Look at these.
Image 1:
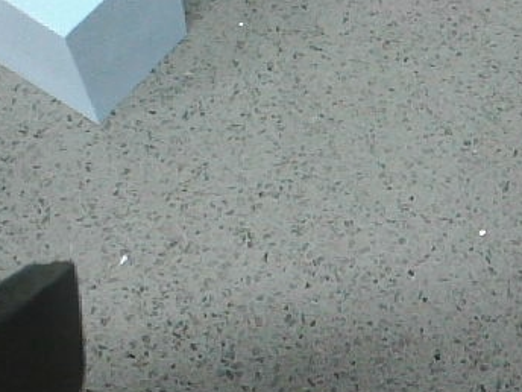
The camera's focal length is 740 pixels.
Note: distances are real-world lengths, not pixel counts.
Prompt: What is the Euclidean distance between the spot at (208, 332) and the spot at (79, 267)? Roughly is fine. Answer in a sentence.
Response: It comes to 0.06 metres.

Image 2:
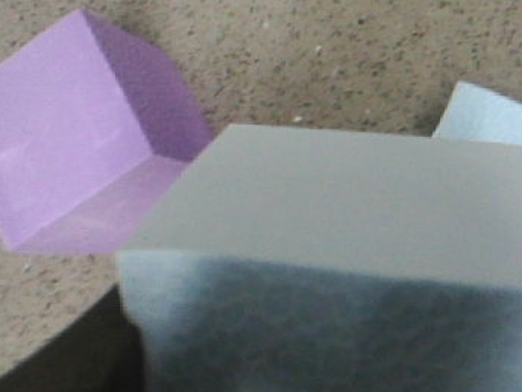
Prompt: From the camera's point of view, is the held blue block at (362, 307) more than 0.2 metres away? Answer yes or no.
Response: no

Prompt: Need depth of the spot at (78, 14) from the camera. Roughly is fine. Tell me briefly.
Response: Roughly 0.25 metres from the viewpoint.

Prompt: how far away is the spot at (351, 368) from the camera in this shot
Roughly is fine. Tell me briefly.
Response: 0.09 metres or so.

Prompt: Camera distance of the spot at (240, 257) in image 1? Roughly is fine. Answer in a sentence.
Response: The depth is 0.30 metres.

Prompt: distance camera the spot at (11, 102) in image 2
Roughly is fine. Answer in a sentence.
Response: The depth is 0.26 metres.

